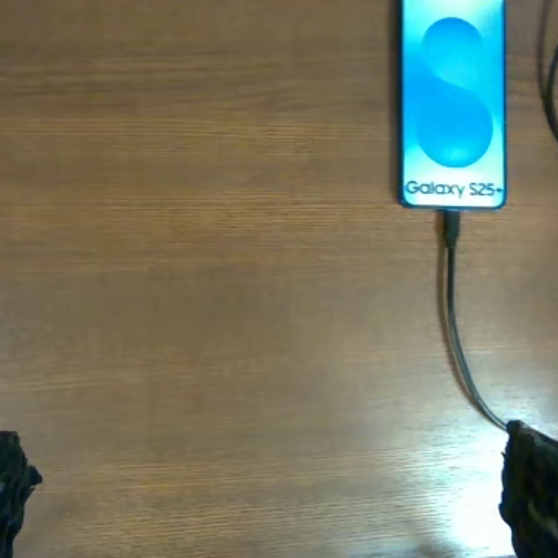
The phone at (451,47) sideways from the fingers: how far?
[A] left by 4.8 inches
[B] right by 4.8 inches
B
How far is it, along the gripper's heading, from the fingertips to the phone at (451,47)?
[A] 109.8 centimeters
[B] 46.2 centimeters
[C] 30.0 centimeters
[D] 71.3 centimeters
C
